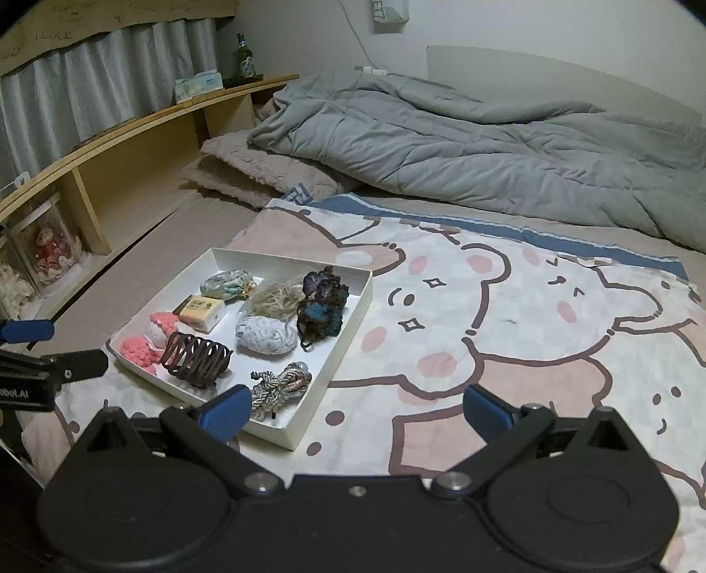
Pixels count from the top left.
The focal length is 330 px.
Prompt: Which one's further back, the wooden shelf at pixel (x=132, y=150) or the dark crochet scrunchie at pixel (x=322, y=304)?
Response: wooden shelf

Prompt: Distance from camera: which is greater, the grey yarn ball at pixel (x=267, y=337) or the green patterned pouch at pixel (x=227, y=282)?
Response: green patterned pouch

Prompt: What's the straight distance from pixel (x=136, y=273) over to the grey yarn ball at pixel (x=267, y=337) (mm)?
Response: 463

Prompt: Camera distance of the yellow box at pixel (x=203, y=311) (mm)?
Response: 451

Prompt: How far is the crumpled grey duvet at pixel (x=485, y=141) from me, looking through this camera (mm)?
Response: 764

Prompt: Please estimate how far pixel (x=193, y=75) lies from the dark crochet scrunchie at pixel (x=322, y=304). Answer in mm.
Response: 1234

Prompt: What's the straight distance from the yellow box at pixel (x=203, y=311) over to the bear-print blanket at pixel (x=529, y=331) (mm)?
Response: 468

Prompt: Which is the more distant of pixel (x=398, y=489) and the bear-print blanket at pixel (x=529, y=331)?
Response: bear-print blanket at pixel (x=529, y=331)

